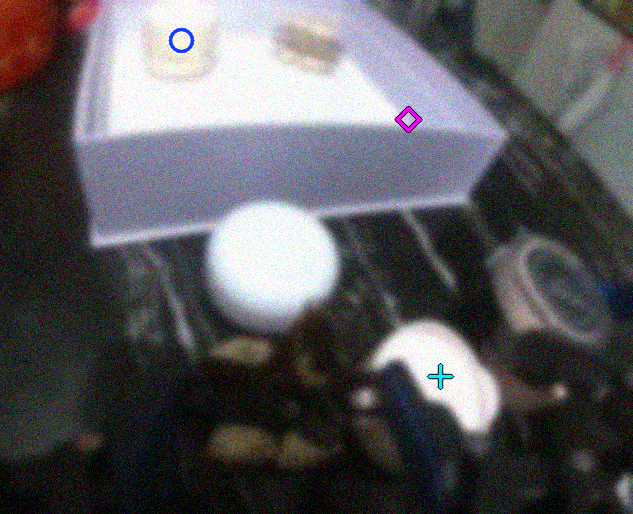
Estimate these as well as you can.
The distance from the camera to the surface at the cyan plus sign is 13.6 centimeters.
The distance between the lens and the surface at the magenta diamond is 27.7 centimeters.
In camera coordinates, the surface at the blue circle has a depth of 21.2 centimeters.
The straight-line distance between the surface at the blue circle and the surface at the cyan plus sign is 24.3 centimeters.
